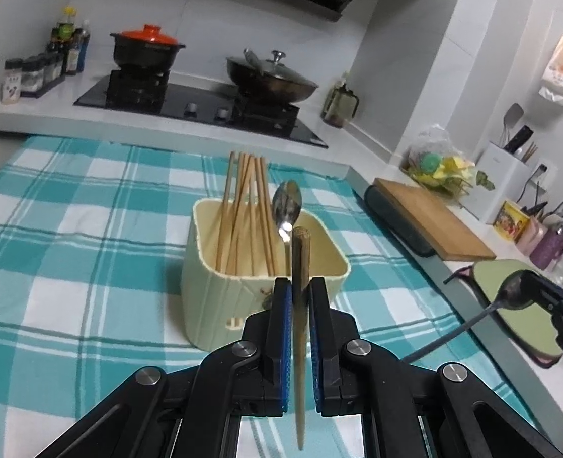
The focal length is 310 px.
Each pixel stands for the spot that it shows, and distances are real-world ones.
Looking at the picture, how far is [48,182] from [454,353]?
75.8cm

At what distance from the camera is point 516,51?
2.221 ft

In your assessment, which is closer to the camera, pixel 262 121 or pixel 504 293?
pixel 504 293

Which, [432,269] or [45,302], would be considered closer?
[45,302]

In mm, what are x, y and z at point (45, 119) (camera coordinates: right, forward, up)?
(-545, 524, 235)

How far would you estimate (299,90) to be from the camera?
884mm

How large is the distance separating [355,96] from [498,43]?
63.0 cm

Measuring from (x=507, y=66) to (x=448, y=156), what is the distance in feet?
1.338

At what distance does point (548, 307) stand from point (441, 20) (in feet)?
3.322

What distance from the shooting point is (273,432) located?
266mm

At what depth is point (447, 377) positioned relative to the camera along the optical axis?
6.2 centimetres

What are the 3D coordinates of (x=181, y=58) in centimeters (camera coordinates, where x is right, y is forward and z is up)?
(-39.7, 103.4, 65.4)

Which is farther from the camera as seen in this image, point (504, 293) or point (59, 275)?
point (59, 275)

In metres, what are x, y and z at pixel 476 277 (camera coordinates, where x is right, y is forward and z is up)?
(0.365, 0.501, -0.098)

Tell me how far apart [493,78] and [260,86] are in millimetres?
791

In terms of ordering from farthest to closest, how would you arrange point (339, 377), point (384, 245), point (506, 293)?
point (384, 245), point (506, 293), point (339, 377)

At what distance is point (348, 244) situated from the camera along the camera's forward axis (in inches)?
23.69

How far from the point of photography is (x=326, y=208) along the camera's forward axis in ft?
2.312

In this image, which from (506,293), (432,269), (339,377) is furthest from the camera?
(432,269)

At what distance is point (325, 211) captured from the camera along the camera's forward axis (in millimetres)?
691

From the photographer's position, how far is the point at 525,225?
0.772 m

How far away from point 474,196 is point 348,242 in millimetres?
588

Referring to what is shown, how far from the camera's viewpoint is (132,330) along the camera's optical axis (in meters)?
0.308
